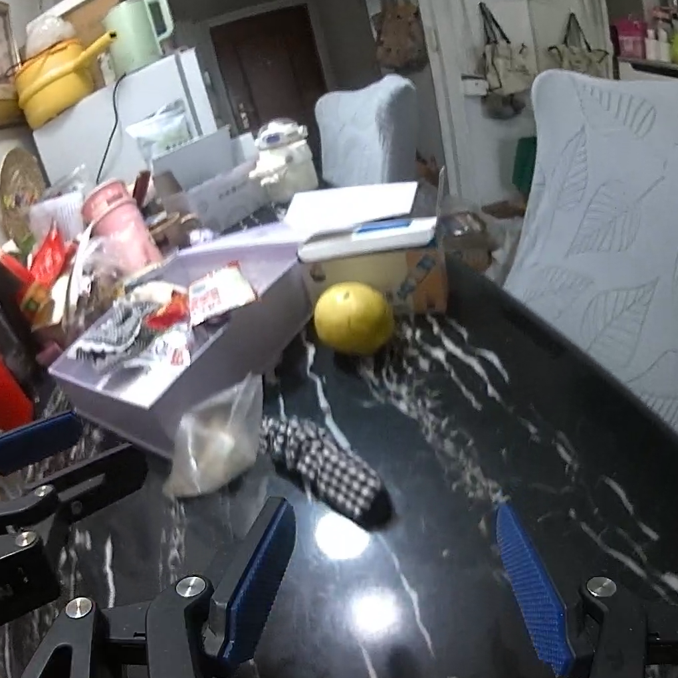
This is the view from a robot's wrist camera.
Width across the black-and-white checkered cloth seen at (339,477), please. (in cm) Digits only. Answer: 2.9
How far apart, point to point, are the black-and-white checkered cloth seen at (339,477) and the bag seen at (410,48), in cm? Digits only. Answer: 230.7
